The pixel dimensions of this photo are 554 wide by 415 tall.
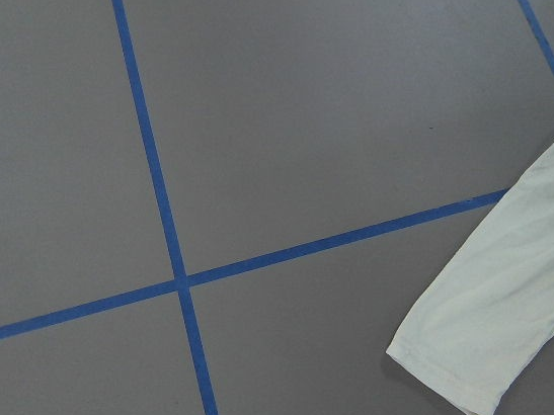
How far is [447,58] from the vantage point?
46.7 centimetres

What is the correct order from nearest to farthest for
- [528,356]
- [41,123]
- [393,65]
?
[528,356], [41,123], [393,65]

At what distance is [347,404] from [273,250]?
139mm

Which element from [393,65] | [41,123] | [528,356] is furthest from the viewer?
[393,65]

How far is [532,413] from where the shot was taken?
37.6cm

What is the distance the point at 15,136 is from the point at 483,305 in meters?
0.44

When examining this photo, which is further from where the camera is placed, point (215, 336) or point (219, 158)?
point (219, 158)

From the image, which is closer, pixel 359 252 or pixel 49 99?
pixel 359 252

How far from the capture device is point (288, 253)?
40.8cm

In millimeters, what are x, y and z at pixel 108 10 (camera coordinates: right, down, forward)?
(-167, -195, 471)

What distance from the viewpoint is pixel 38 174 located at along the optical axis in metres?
0.42

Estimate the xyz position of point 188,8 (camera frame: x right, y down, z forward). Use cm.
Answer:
(-8.8, -19.8, 47.4)

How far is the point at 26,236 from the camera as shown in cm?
40.5

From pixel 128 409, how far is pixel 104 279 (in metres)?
0.11

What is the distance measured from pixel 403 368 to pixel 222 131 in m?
0.26

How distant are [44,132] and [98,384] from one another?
0.23 m

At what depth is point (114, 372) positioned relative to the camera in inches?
14.81

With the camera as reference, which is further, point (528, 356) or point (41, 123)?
point (41, 123)

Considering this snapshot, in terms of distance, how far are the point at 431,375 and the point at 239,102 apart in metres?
0.29

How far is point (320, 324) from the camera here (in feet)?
1.29

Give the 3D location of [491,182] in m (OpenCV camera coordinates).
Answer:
(0.196, -0.023, 0.432)

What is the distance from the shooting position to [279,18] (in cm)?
47.4

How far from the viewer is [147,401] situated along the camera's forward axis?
37.1 centimetres
